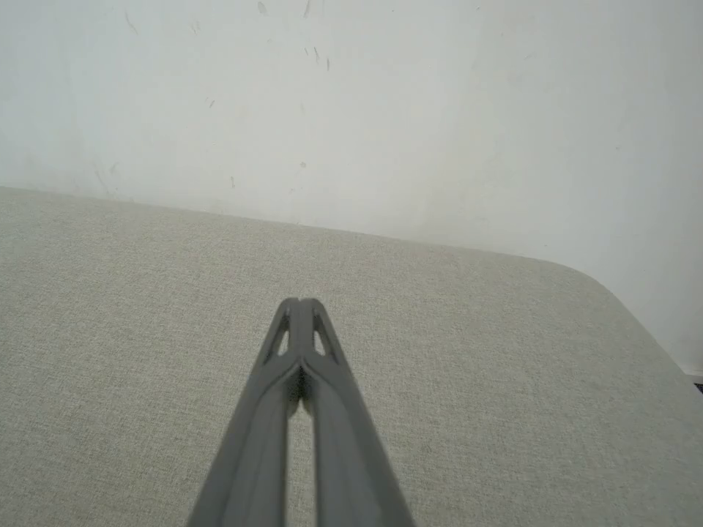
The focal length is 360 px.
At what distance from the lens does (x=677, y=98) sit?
0.53 m

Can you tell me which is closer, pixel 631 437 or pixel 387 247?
pixel 631 437

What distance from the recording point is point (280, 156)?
0.59 m

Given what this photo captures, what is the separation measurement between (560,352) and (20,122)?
2.909 ft

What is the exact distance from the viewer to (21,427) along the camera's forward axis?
0.20 meters

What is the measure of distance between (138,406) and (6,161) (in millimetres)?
717

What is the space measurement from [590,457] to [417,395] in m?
0.12

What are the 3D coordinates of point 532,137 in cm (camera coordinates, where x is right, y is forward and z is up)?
(26.5, 56.5, 18.6)

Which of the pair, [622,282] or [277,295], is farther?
[622,282]

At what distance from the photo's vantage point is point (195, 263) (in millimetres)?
366

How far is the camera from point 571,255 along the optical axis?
0.68 metres

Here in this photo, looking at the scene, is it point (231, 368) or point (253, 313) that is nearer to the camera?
point (231, 368)

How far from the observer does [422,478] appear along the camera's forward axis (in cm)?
23.1

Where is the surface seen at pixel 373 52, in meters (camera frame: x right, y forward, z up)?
(0.031, 0.505, 0.294)

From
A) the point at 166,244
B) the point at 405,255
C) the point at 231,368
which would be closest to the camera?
the point at 231,368

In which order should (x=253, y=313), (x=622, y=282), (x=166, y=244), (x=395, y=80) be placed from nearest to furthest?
(x=253, y=313)
(x=166, y=244)
(x=395, y=80)
(x=622, y=282)

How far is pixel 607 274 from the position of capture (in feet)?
2.29

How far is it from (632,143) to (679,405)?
0.40m

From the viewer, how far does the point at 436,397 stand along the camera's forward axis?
0.28 m

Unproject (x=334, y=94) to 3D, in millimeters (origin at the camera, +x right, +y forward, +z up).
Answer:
(-26, 537, 252)

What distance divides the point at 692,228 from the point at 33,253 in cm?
93.9

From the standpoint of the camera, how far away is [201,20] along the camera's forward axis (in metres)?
0.48

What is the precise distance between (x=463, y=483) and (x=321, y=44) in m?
0.53
